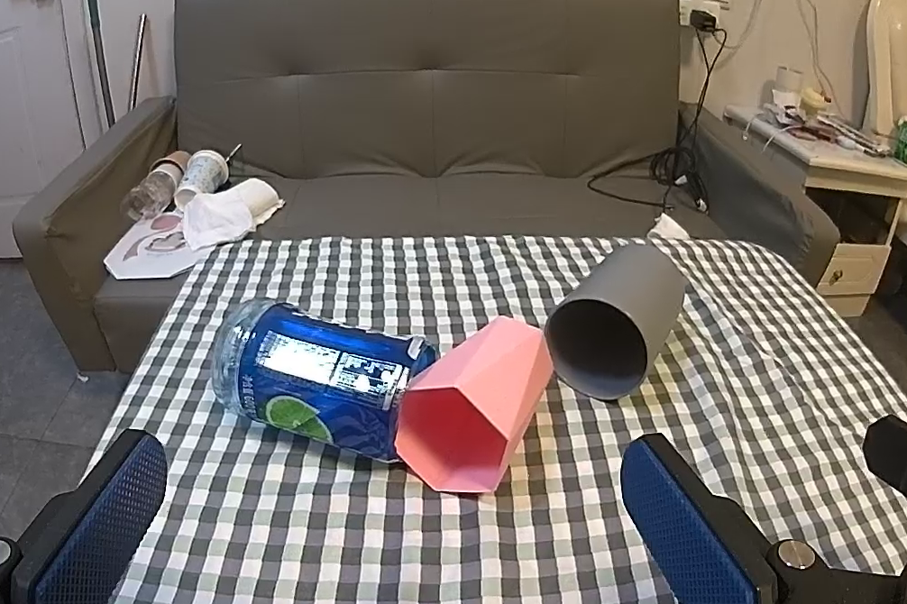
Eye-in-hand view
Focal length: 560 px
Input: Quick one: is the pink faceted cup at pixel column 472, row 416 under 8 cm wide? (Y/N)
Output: Y
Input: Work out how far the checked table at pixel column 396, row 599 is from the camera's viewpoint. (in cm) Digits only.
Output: 22.1
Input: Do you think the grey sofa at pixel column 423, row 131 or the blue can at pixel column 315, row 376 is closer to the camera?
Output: blue can
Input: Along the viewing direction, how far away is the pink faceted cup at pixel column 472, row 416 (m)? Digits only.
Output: 0.254
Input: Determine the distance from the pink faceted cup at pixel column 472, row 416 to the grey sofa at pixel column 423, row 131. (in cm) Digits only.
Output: 100.4
